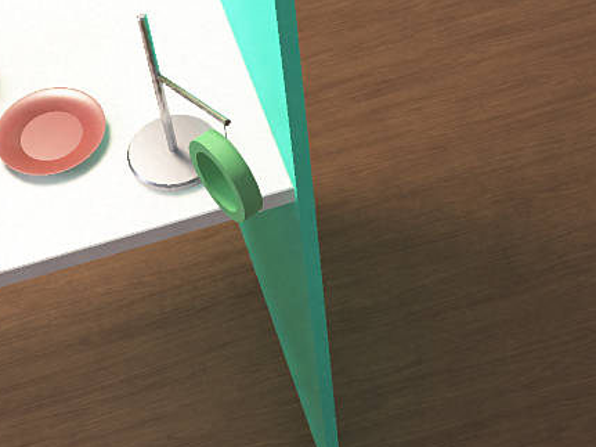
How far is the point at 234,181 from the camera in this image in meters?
1.292

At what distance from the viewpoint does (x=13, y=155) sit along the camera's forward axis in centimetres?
150.7

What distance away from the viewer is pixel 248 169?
51.10 inches

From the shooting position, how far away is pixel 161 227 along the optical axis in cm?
144.4

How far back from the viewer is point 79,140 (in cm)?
152.3

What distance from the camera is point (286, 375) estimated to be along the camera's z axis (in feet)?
7.469

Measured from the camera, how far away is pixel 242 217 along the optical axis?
133.2 cm

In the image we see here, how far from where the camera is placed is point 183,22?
1635 millimetres
